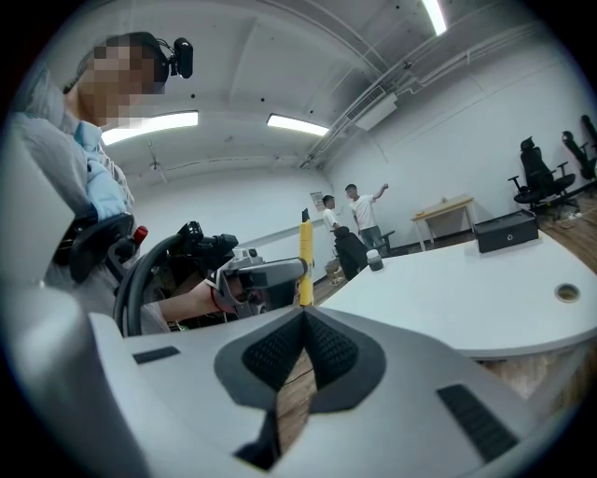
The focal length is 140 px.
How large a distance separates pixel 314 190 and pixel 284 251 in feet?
5.69

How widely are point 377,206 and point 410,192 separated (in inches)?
30.84

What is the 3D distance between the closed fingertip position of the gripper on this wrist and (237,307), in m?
0.16

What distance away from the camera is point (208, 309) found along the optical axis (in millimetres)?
218

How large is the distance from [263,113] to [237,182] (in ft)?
4.29

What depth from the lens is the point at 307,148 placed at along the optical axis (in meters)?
2.98

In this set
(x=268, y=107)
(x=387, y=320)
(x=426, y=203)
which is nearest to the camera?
(x=387, y=320)

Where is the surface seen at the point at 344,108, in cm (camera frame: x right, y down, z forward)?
(87.9, -267.0, 226.1)

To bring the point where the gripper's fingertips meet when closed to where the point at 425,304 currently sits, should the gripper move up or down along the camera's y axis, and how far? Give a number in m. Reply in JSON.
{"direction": "down", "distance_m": 0.131}

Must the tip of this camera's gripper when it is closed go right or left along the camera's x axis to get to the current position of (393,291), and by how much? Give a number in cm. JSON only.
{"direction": "right", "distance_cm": 33.0}

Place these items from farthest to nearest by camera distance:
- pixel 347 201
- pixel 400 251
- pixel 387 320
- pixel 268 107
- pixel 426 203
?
pixel 347 201 → pixel 400 251 → pixel 426 203 → pixel 268 107 → pixel 387 320

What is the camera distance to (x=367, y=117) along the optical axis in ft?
6.55

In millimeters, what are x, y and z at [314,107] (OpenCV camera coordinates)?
(229, -2364, 2035)

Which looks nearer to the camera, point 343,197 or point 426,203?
point 426,203

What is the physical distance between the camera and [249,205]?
2519 mm

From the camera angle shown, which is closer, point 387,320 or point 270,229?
point 387,320

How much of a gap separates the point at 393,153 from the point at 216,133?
128.57 inches

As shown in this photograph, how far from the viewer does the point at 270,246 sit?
261.4 centimetres

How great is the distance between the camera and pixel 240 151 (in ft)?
7.63

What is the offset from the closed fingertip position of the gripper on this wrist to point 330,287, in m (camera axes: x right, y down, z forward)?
(0.538, 0.872, 2.423)

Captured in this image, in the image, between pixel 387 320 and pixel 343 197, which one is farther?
pixel 343 197

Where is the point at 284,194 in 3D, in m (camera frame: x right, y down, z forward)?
(-0.390, -0.921, 2.945)

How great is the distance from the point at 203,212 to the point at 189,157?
1.01 meters

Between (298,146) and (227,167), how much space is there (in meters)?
1.59

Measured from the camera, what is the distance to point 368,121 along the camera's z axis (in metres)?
2.12

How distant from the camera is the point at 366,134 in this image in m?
2.62

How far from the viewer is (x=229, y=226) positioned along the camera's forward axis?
2.27m
